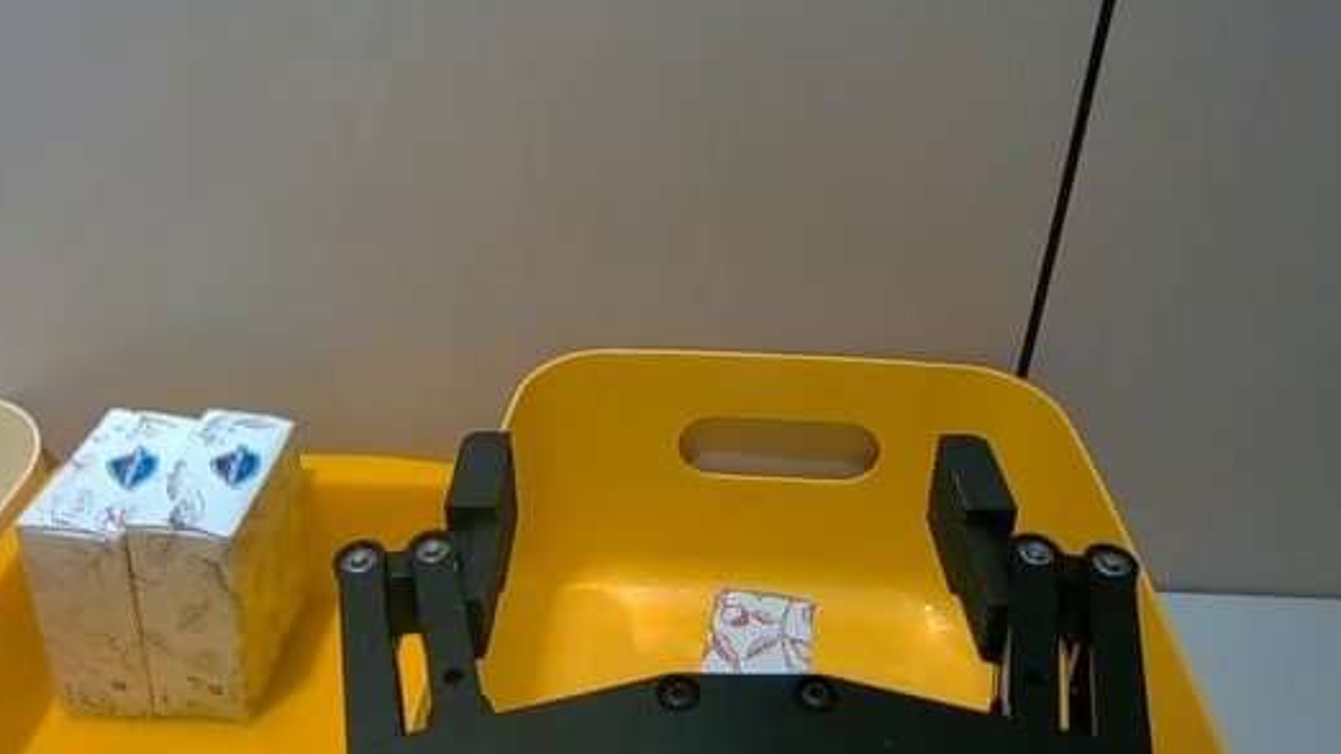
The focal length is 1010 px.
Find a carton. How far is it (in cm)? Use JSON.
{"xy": [762, 624], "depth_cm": 34.4}
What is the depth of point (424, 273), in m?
0.380
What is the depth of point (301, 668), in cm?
39.6
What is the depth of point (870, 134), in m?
0.343
